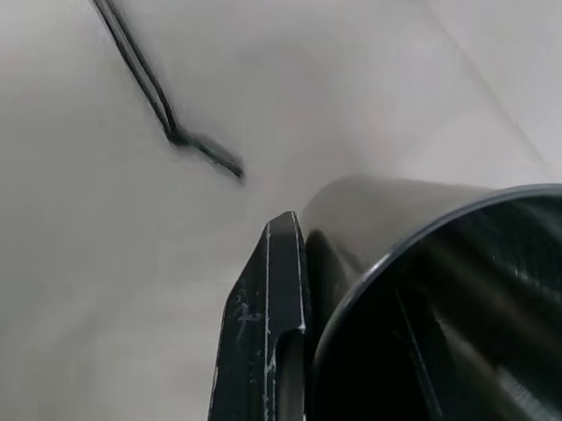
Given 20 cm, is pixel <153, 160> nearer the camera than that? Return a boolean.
True
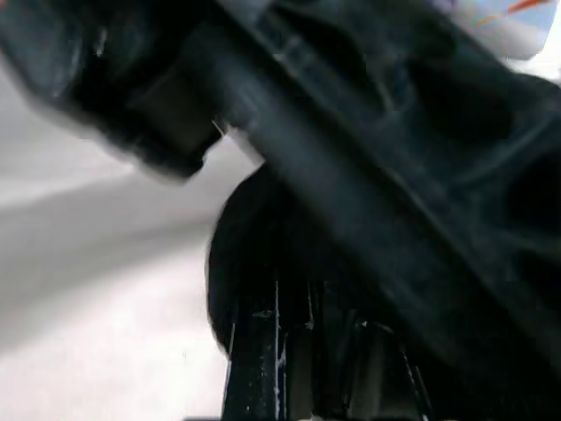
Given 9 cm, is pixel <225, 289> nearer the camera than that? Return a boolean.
True
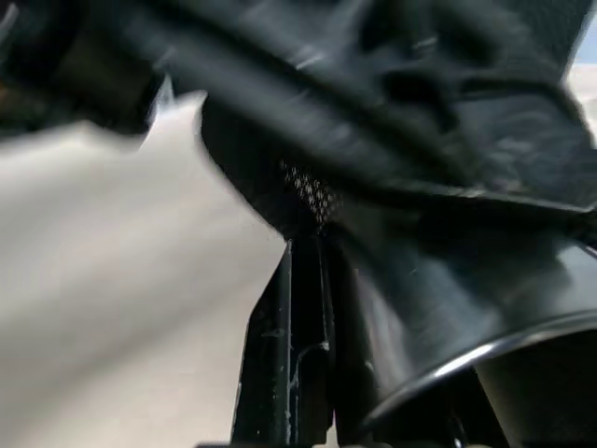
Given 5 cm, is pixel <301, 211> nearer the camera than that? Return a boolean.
False
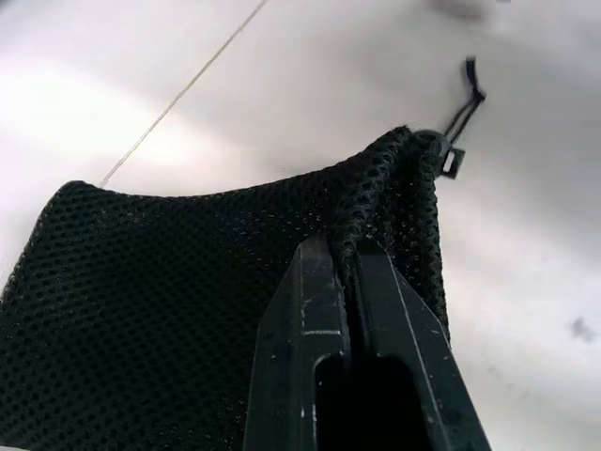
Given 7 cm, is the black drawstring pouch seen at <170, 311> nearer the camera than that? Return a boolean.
False
